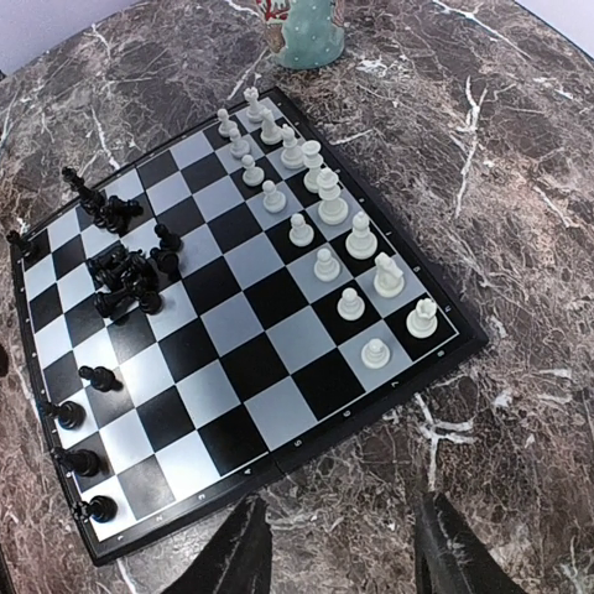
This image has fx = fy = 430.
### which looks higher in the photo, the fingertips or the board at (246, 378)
The board at (246, 378).

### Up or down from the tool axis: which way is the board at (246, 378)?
Down.

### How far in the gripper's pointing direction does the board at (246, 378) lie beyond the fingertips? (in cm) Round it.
Roughly 13 cm.

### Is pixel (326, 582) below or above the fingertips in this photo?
Below.

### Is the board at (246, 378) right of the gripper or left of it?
Left.

